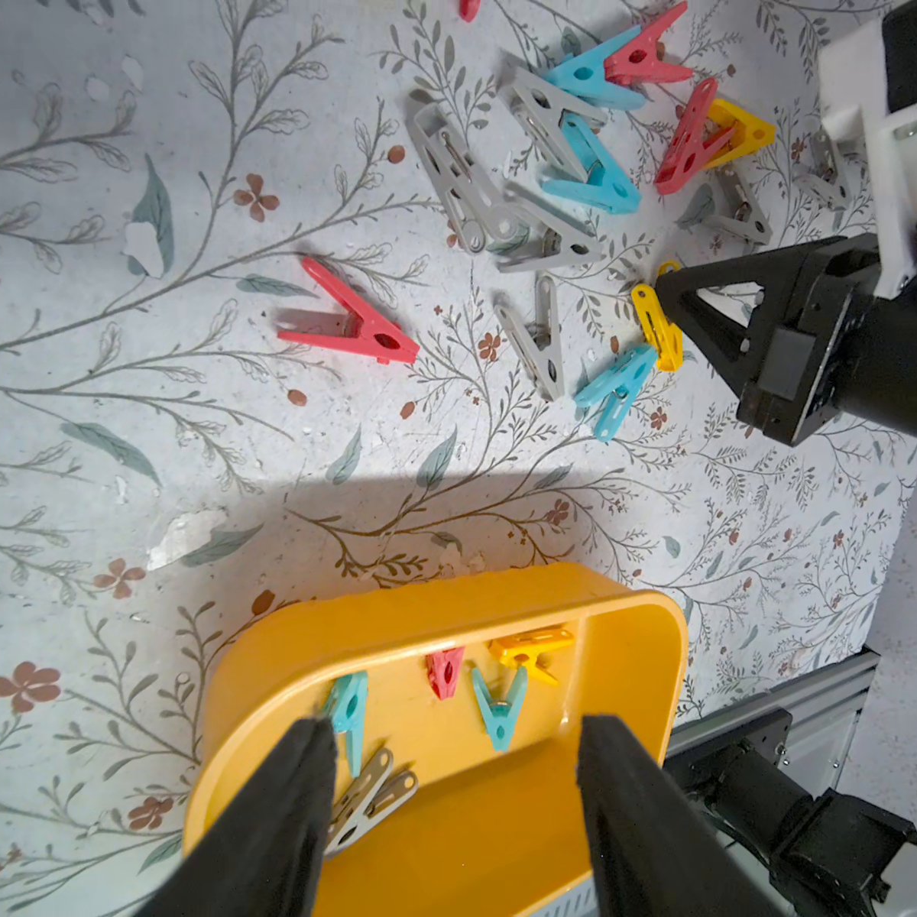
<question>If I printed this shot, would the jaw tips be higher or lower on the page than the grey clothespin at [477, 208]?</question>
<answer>lower</answer>
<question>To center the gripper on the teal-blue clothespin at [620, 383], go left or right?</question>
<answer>right</answer>
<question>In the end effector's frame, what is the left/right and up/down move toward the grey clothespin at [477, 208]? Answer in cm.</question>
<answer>0.3cm to the right, 7.8cm up</answer>
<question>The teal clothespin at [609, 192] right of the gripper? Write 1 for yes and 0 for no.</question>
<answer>1</answer>
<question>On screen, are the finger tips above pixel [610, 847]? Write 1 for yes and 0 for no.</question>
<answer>1</answer>
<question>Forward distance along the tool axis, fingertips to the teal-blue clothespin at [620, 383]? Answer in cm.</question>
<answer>20.6cm</answer>
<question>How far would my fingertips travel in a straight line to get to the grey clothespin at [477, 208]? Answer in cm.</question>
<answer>17.8cm</answer>
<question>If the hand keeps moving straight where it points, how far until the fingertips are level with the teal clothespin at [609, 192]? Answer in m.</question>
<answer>0.211m</answer>
